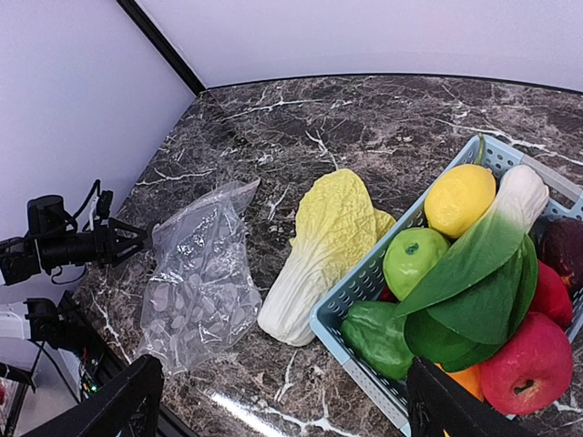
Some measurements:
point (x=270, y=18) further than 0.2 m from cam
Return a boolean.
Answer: True
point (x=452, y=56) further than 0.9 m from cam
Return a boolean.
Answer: False
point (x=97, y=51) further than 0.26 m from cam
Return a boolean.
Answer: True
